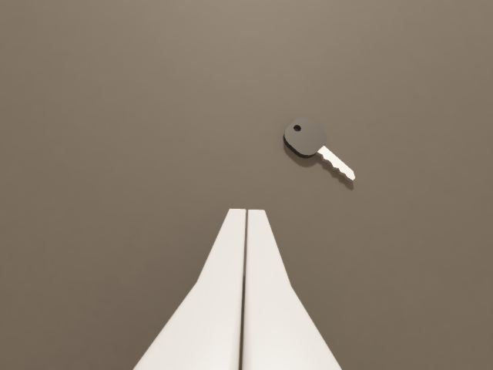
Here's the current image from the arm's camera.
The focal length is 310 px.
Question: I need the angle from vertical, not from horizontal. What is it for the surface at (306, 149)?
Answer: 90°

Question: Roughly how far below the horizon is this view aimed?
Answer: 68°

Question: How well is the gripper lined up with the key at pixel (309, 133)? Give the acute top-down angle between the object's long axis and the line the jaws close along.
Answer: 43°

